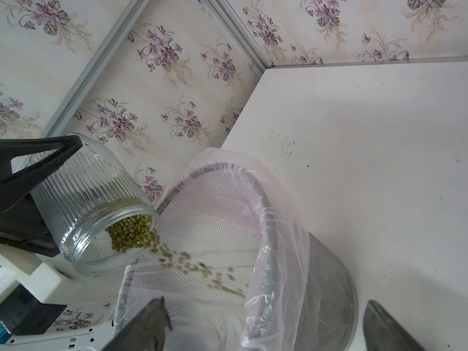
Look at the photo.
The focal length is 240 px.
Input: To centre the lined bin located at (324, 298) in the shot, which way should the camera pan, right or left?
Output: Right
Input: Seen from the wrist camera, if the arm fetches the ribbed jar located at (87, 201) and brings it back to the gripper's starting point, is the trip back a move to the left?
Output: No
